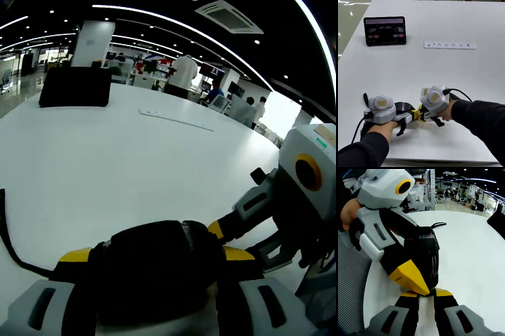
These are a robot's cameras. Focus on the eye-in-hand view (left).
- the black case at (158, 266) depth (from camera): 2 inches.
- far object pixel (105, 144) vs pixel (184, 130): Pixel (184, 130).
- estimated 3D distance, pixel (184, 130) to the black case at (158, 266): 17 inches.
- pixel (189, 106) to pixel (105, 144) straight line: 28 inches.
- farther from viewpoint pixel (206, 93) vs pixel (221, 60): Pixel (221, 60).
- camera depth of pixel (111, 91): 23 inches.
- farther one between pixel (189, 106) and pixel (56, 230): Pixel (189, 106).
- dist pixel (206, 93) to pixel (56, 230): 155 inches.
